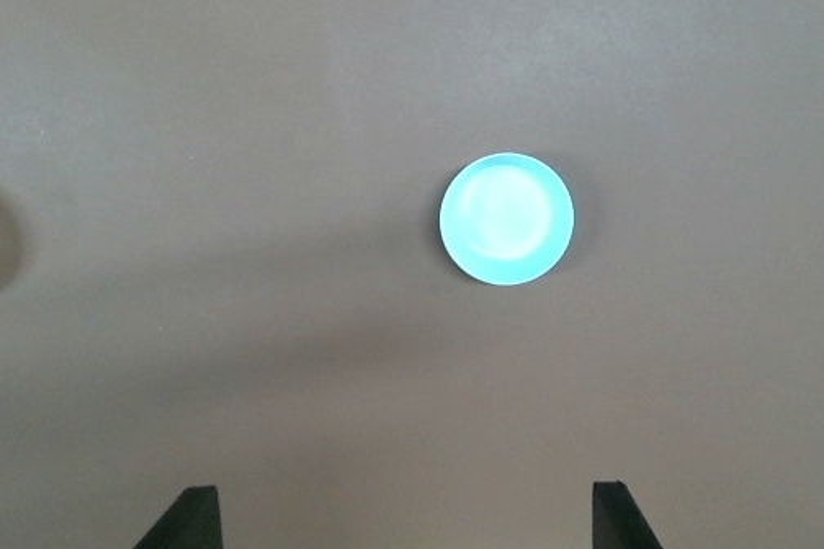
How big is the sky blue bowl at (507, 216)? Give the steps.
Real size ≈ 12.3 cm
Edges: (506, 152), (506, 285)
Size in the image = 285 - 152 = 133 px
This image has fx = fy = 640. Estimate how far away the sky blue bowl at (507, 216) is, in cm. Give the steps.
Distance = focal length · real size / size in the image = 640 · 12.3 / 133 = 59.2 cm
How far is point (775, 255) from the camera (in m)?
0.61
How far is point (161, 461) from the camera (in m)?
0.67
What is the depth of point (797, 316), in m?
0.62
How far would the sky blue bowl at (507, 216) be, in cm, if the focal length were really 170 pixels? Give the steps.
Distance = focal length · real size / size in the image = 170 · 12.3 / 133 = 15.7 cm
